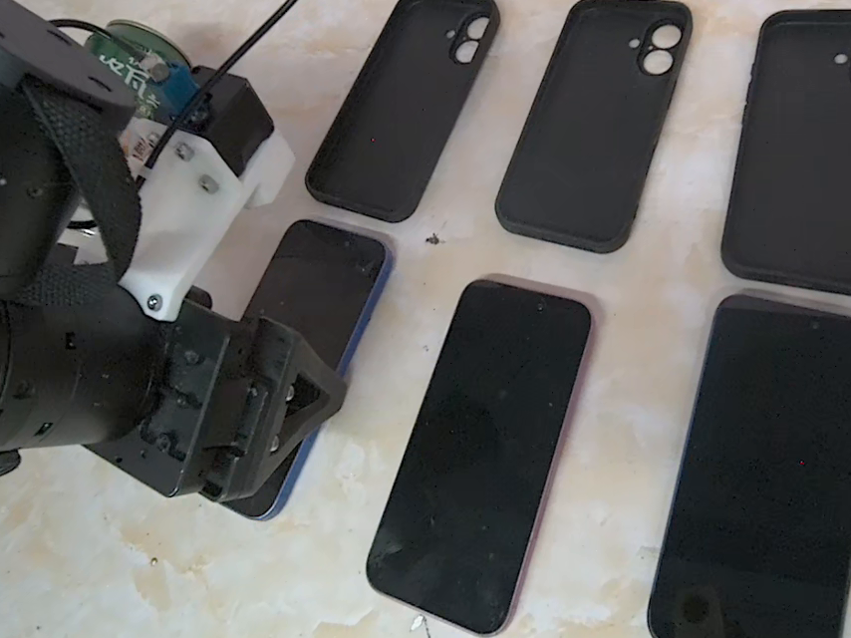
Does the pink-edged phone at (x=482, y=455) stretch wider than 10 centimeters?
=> No
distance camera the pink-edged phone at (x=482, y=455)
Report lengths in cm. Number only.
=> 31.0
